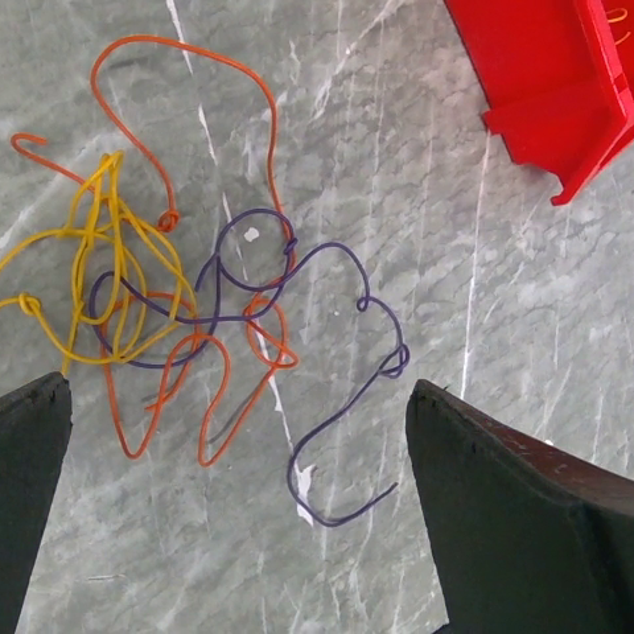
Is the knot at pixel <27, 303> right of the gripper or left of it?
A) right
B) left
B)
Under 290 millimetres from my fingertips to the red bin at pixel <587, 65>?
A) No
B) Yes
B)
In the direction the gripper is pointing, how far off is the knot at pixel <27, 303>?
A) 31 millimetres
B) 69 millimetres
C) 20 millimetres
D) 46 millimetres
B)
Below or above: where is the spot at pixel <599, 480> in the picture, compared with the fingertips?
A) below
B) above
A)
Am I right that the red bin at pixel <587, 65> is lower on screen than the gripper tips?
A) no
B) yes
A)
